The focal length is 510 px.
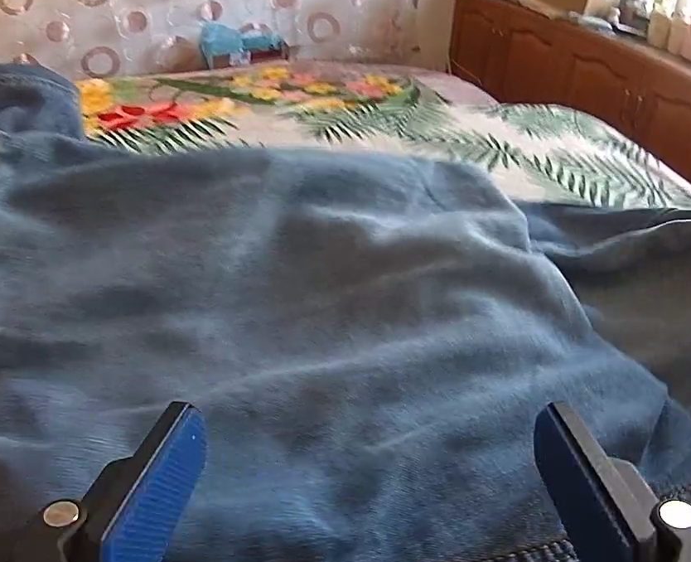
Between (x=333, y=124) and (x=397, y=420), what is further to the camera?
(x=333, y=124)

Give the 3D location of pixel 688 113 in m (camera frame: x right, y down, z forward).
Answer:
(0.938, -0.464, 1.137)

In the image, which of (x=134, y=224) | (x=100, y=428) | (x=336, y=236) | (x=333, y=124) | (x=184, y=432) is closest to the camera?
(x=184, y=432)

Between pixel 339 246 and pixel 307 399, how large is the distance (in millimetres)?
66

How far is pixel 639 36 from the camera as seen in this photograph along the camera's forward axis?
4.705 ft

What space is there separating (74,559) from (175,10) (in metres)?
1.965

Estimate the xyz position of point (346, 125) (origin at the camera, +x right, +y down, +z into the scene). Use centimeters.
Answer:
(0.0, -12.8, 41.1)

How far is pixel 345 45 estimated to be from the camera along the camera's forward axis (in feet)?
6.283

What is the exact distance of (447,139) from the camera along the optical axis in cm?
40.6

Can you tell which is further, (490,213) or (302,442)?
(490,213)

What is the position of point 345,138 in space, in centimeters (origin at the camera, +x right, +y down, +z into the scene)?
(-0.1, -11.1, 39.2)

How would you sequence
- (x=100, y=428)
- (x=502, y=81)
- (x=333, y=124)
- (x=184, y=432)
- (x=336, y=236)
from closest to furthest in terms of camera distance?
(x=184, y=432) → (x=100, y=428) → (x=336, y=236) → (x=333, y=124) → (x=502, y=81)

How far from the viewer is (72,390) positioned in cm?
15.1

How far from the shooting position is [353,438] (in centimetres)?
15.2

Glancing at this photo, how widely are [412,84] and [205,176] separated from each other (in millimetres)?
1254

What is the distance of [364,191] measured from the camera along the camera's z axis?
0.220m

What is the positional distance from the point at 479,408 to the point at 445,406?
0.011m

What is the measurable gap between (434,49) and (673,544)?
227.4 cm

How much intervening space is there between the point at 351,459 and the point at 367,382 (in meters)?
0.029

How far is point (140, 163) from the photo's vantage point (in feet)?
0.599

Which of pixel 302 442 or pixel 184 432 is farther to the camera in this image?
pixel 302 442

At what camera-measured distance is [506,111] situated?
0.477m

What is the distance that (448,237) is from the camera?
0.212m
